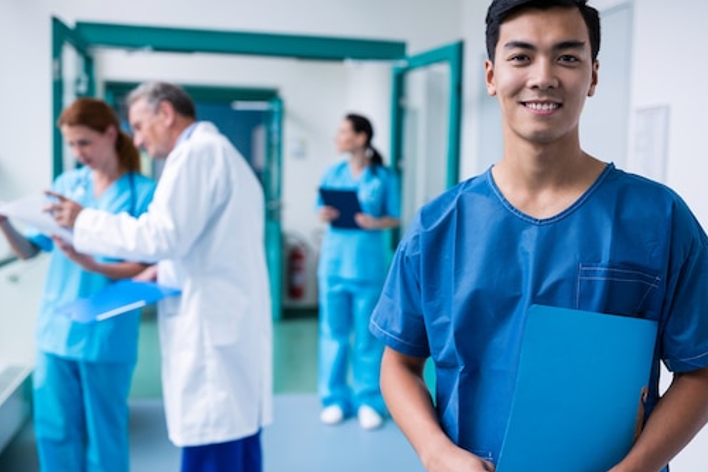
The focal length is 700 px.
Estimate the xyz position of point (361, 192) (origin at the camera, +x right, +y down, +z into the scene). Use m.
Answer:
(0.03, -0.20, 3.35)

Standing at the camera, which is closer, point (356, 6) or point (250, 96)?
point (356, 6)

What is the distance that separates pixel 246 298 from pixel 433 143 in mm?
2266

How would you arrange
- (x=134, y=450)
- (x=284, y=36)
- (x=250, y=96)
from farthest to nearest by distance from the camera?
(x=250, y=96), (x=284, y=36), (x=134, y=450)

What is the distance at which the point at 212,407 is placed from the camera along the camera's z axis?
5.82 feet

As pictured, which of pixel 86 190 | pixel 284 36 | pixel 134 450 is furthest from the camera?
pixel 284 36

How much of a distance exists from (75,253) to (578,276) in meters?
1.45

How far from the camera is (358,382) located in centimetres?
326

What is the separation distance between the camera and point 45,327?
6.32ft

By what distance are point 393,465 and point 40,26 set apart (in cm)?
243

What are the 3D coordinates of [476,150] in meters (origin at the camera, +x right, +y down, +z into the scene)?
(0.60, -0.42, 3.46)

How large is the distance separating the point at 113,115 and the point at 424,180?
7.18 ft

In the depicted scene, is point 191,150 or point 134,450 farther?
point 134,450

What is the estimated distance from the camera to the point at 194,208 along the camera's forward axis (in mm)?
1707

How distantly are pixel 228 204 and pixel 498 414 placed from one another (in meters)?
1.10

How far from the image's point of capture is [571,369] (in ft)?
2.52

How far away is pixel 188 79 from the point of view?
17.5 feet

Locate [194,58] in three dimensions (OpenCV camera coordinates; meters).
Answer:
(-1.19, -1.32, 5.32)

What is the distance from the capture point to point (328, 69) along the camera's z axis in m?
5.64

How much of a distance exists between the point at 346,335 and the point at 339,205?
602 mm

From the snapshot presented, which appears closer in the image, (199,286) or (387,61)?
(199,286)

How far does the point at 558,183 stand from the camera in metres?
0.85

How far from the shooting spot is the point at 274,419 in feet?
10.4
